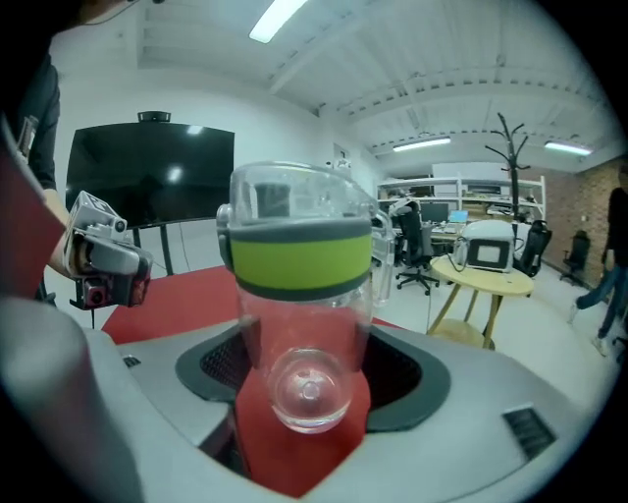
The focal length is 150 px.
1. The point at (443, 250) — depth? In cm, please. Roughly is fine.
about 182 cm
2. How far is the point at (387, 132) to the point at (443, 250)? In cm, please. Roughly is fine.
about 272 cm
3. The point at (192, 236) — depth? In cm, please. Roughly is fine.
about 117 cm
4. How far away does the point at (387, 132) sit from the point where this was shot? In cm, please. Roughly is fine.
about 254 cm
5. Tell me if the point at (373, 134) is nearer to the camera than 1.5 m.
no
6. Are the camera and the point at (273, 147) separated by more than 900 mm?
yes
